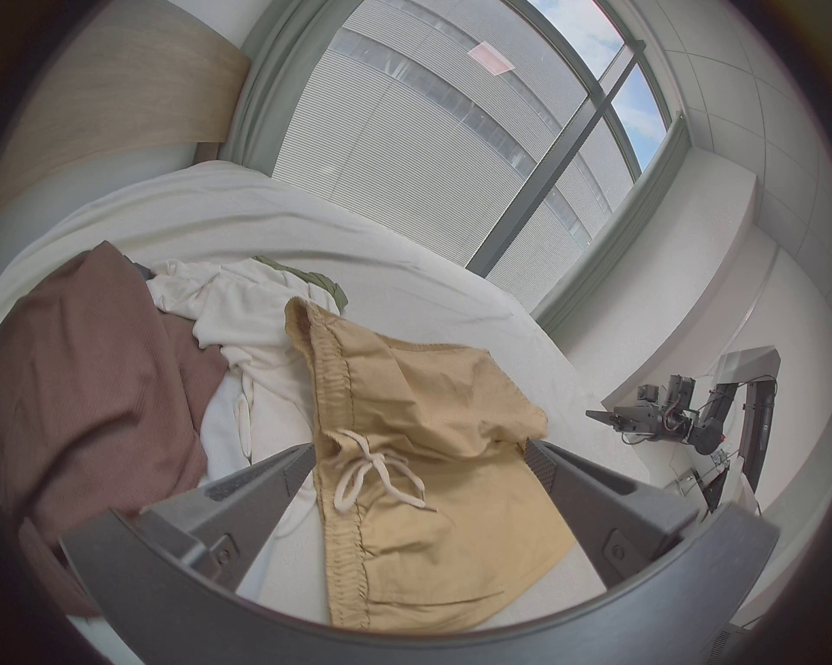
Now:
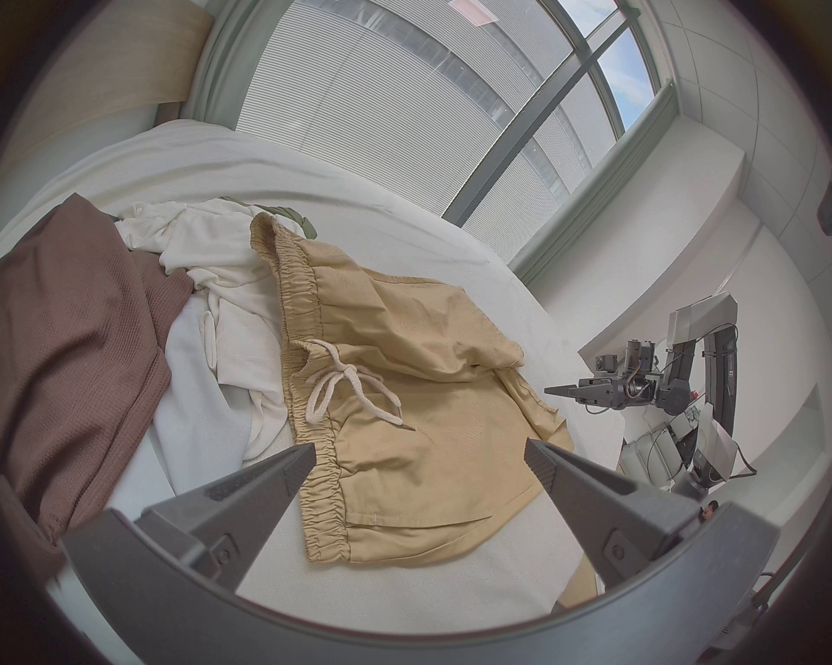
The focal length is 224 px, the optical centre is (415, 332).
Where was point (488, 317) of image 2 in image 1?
[513, 380]
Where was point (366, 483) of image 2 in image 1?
[388, 566]
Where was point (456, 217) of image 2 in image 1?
[481, 266]
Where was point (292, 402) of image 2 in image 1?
[321, 487]
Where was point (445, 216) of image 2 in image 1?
[470, 266]
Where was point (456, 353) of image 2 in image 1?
[480, 432]
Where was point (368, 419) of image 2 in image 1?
[392, 503]
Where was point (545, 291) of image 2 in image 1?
[570, 338]
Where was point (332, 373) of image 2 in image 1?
[361, 461]
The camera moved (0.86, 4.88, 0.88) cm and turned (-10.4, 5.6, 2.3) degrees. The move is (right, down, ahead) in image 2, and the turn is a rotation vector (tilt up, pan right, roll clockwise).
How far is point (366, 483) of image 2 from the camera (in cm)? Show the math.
In image 1: (388, 566)
Lens distortion: too large to triangulate
Depth ≈ 15.5 cm
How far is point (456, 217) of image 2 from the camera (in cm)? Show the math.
In image 1: (481, 266)
Lens distortion: too large to triangulate
Depth ≈ 136.3 cm
